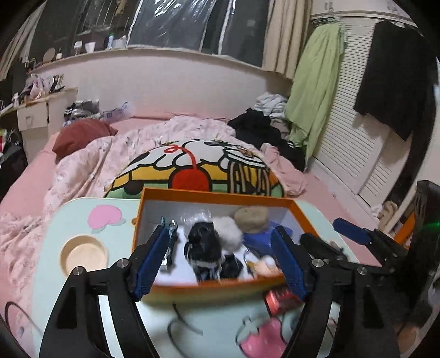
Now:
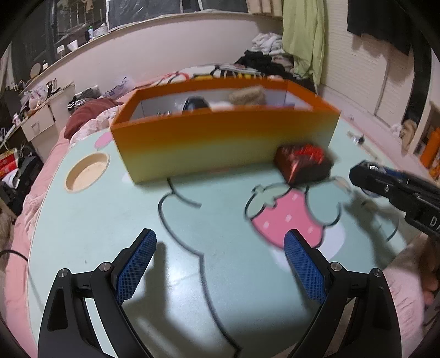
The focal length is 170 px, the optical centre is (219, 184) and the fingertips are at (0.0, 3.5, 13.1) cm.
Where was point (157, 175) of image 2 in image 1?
[164, 301]
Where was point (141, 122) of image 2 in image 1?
[161, 285]
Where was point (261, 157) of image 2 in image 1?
[253, 292]
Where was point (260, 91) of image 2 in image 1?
[266, 217]
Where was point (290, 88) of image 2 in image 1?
[291, 207]
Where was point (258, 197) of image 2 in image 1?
[246, 327]
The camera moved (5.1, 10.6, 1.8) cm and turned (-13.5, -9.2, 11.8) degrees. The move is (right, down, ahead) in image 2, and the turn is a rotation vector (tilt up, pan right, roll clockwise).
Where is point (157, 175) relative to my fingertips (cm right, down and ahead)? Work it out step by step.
Same point in image 1: (164, 301)
Lens distortion: too large to triangulate
Depth by eye: about 16.1 cm
Right of the camera: about -6.1 cm
Down from the camera: about -0.8 cm
From the fingertips = (right, down, depth) - fingertips = (-6.1, -0.8, 16.1) - (0.0, 3.5, 13.1) = (-6.1, -4.3, 3.0) cm
Would the fingertips close on that exact spot? no
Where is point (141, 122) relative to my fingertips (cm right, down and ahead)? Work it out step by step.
Same point in image 1: (161, 285)
Lens distortion: too large to triangulate
Depth by eye: about 11.6 cm
Right of the camera: about -6.1 cm
Down from the camera: about -4.8 cm
From the fingertips = (right, down, depth) - fingertips = (-6.1, -4.8, 11.6) - (0.0, 3.5, 13.1) = (-6.1, -8.3, -1.5) cm
Would the fingertips close on that exact spot? no
